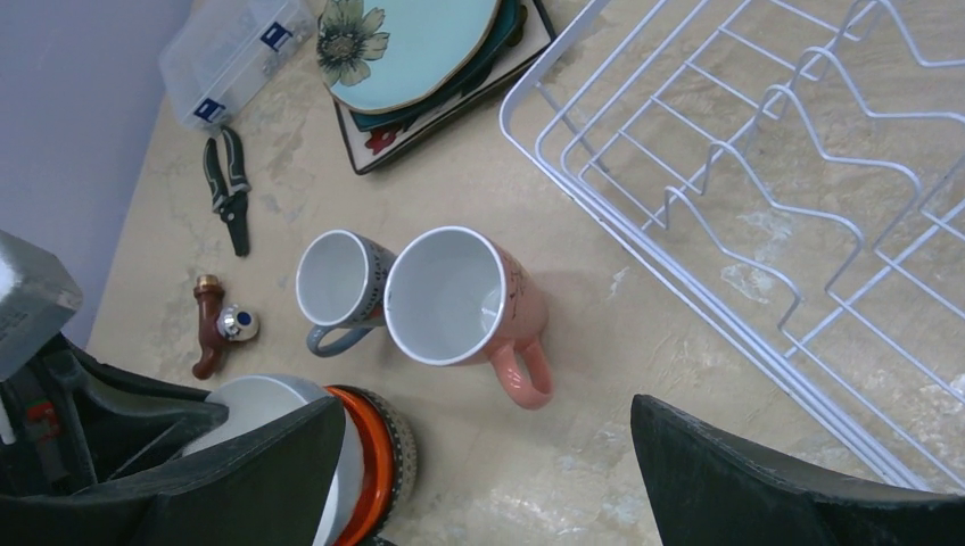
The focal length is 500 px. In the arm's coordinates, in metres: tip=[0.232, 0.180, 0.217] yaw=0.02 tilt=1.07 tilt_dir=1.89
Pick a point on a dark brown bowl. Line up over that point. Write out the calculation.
Dark brown bowl: at (406, 449)
Going straight down, the gripper lands at: (635, 404)
Offset right in the image ≈ -0.150 m
Offset up in the image ≈ -0.029 m
Image right, in the arm's axes = (cos(yaw), sin(yaw)) = (cos(0.02), sin(0.02)) = (1.000, 0.020)
Image up, in the arm's axes = (-sin(yaw), cos(yaw)) = (-0.020, 1.000)
Move = offset right × image right + offset up × image up = -0.150 × (1.000, 0.020) + (-0.029) × (-0.020, 1.000) = (-0.149, -0.032) m
New position = tip + move = (0.232, 0.180) + (-0.149, -0.032) = (0.083, 0.148) m
Length of the move = √((-0.149)² + (-0.032)²) = 0.152 m
Lined up before the move (within 0.02 m)? 0.152 ≥ 0.02, so no
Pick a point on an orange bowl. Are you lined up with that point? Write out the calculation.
Orange bowl: at (370, 468)
Going straight down, the gripper lands at: (635, 404)
Offset right in the image ≈ -0.156 m
Offset up in the image ≈ -0.039 m
Image right, in the arm's axes = (cos(yaw), sin(yaw)) = (cos(0.02), sin(0.02)) = (1.000, 0.020)
Image up, in the arm's axes = (-sin(yaw), cos(yaw)) = (-0.020, 1.000)
Move = offset right × image right + offset up × image up = -0.156 × (1.000, 0.020) + (-0.039) × (-0.020, 1.000) = (-0.155, -0.042) m
New position = tip + move = (0.232, 0.180) + (-0.155, -0.042) = (0.077, 0.138) m
Length of the move = √((-0.155)² + (-0.042)²) = 0.161 m
Lined up (within 0.02 m)? 0.161 ≥ 0.02, so no
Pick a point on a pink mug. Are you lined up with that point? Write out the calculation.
Pink mug: at (455, 298)
Going straight down, the gripper lands at: (635, 404)
Offset right in the image ≈ -0.110 m
Offset up in the image ≈ 0.073 m
Image right, in the arm's axes = (cos(yaw), sin(yaw)) = (cos(0.02), sin(0.02)) = (1.000, 0.020)
Image up, in the arm's axes = (-sin(yaw), cos(yaw)) = (-0.020, 1.000)
Move = offset right × image right + offset up × image up = -0.110 × (1.000, 0.020) + 0.073 × (-0.020, 1.000) = (-0.111, 0.071) m
New position = tip + move = (0.232, 0.180) + (-0.111, 0.071) = (0.121, 0.251) m
Length of the move = √((-0.111)² + 0.071²) = 0.132 m
Lined up (within 0.02 m)? 0.132 ≥ 0.02, so no
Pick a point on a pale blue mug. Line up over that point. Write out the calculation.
Pale blue mug: at (337, 281)
Going straight down, the gripper lands at: (635, 404)
Offset right in the image ≈ -0.206 m
Offset up in the image ≈ 0.094 m
Image right, in the arm's axes = (cos(yaw), sin(yaw)) = (cos(0.02), sin(0.02)) = (1.000, 0.020)
Image up, in the arm's axes = (-sin(yaw), cos(yaw)) = (-0.020, 1.000)
Move = offset right × image right + offset up × image up = -0.206 × (1.000, 0.020) + 0.094 × (-0.020, 1.000) = (-0.208, 0.090) m
New position = tip + move = (0.232, 0.180) + (-0.208, 0.090) = (0.024, 0.270) m
Length of the move = √((-0.208)² + 0.090²) = 0.227 m
Lined up before the move (within 0.02 m)? 0.227 ≥ 0.02, so no
